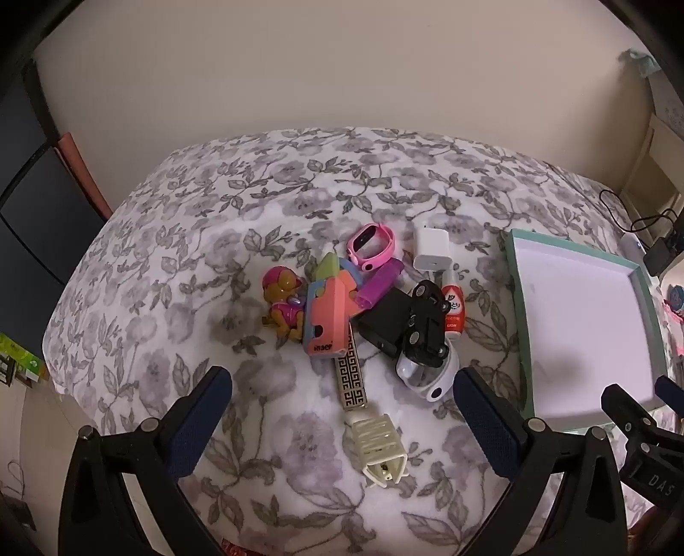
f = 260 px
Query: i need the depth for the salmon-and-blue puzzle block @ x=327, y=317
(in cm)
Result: 22.2cm.
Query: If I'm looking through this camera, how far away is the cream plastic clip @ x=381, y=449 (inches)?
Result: 6.1in.
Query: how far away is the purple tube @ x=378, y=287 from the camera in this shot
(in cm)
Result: 24.9cm.
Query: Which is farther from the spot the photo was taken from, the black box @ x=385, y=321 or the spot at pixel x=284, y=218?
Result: The spot at pixel x=284, y=218.
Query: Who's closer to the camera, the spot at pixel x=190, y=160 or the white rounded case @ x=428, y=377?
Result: The white rounded case @ x=428, y=377.
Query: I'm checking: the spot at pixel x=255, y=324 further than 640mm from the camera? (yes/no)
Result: No.
